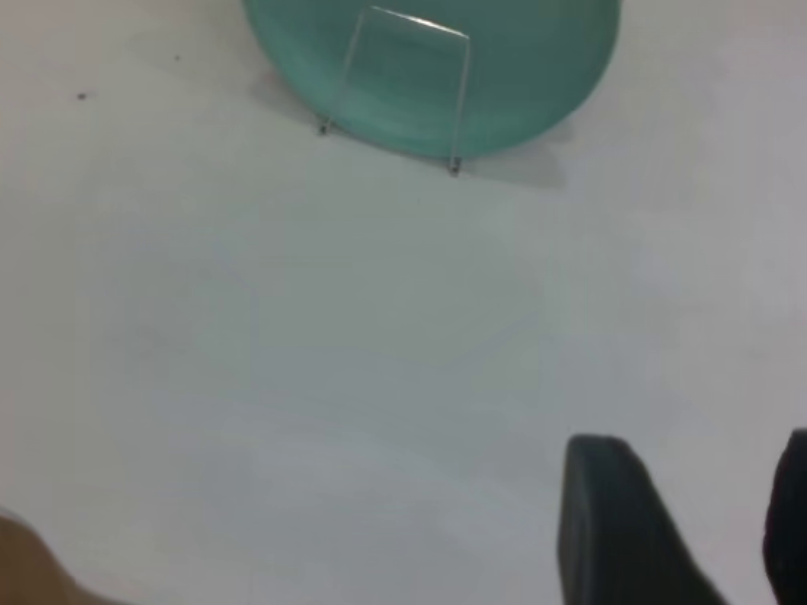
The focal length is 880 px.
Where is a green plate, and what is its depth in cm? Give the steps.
Location: (500, 12)
Endpoints: (263, 49), (612, 49)
Size in pixels = 612 − 263 = 349 px
Real size ≈ 20.4 cm
Distance = focal length × real size ÷ size in pixels = 880 × 20.4 ÷ 349 = 51.4 cm
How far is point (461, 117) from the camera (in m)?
0.540
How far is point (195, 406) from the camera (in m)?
0.449
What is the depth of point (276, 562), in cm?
41.5
